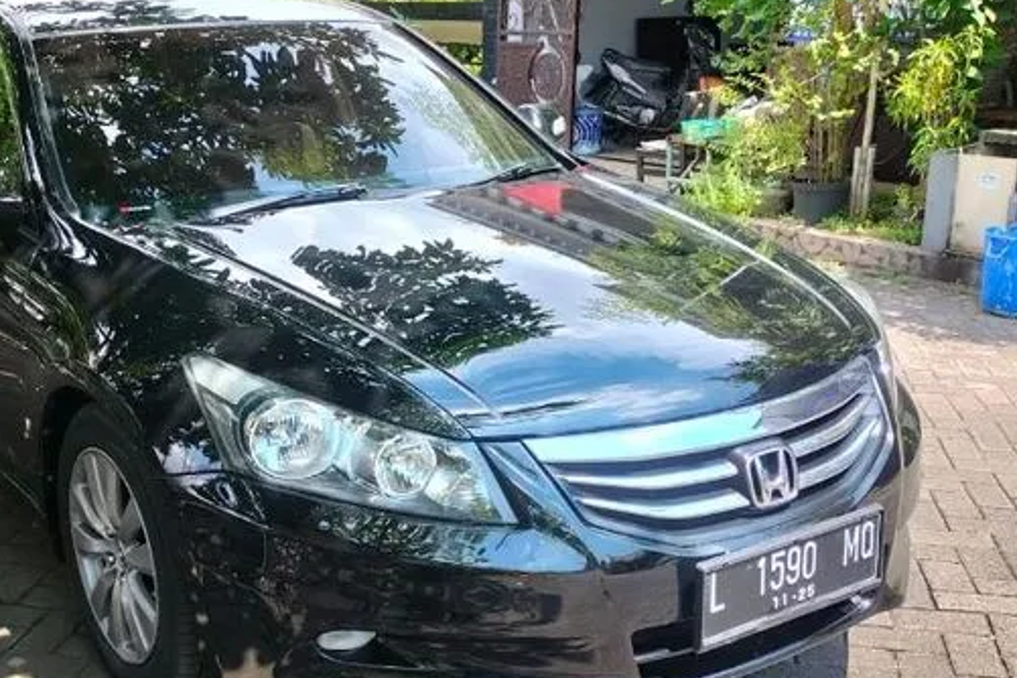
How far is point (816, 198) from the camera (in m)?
8.500
